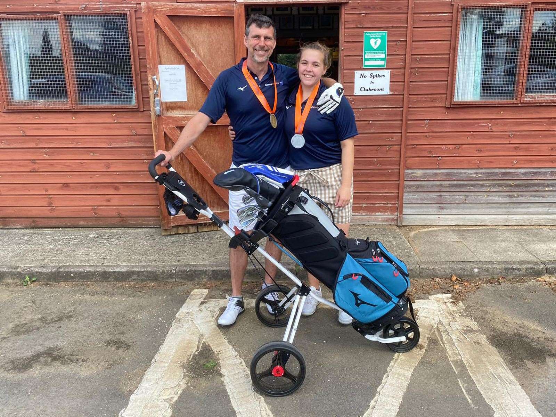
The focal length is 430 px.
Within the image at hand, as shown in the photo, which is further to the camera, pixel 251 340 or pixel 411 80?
pixel 411 80

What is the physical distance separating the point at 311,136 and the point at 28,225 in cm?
430

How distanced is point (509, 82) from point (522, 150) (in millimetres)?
832

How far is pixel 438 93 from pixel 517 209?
1.77 m

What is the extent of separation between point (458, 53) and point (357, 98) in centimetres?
126

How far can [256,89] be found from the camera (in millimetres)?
3213

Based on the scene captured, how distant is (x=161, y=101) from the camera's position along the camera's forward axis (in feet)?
15.8

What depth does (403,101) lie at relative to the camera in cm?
502

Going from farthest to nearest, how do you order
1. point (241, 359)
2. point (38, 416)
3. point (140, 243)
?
point (140, 243) > point (241, 359) > point (38, 416)

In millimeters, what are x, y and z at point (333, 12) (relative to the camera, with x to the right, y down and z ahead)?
(1011, -3596, 7852)

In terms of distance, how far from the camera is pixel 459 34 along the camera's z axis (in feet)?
16.0

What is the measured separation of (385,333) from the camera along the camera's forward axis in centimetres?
293

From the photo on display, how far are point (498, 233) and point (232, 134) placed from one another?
3.54 metres

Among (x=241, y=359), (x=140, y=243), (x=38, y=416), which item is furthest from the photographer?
(x=140, y=243)

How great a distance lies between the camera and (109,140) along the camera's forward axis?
5246 mm

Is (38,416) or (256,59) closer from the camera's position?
(38,416)

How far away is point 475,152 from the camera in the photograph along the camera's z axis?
17.0 ft

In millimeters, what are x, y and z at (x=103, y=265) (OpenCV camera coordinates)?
(-1800, 589, 4406)

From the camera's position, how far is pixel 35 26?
4.96 m

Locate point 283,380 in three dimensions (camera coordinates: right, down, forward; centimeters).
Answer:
(4, 113, 280)

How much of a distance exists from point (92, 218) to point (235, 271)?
2.80 m

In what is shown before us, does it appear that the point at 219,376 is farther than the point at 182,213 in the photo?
No

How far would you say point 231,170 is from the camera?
2.46 metres
